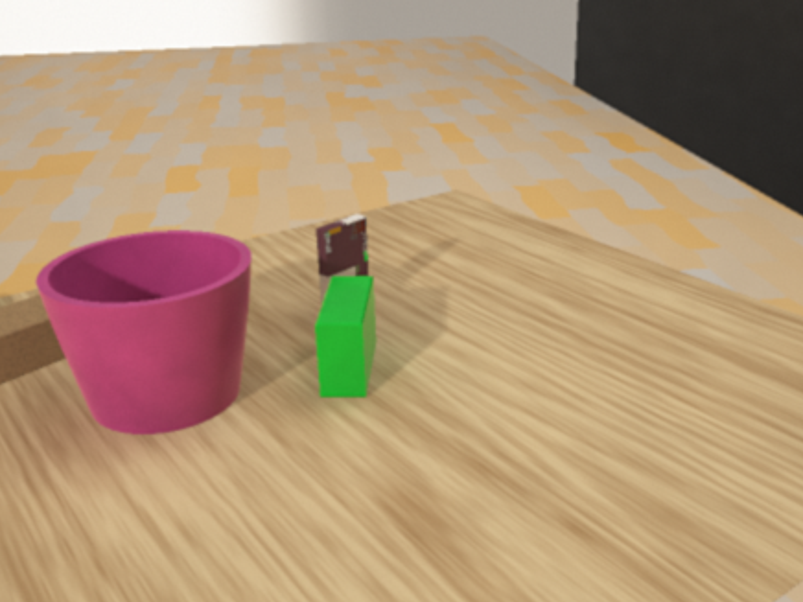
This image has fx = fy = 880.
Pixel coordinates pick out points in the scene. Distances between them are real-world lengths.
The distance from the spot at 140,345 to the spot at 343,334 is 8.7 cm.
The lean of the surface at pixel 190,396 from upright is 11 deg.
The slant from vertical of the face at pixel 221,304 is 8 deg.
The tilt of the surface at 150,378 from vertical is 11 deg.
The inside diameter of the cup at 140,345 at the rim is 8.1 cm.
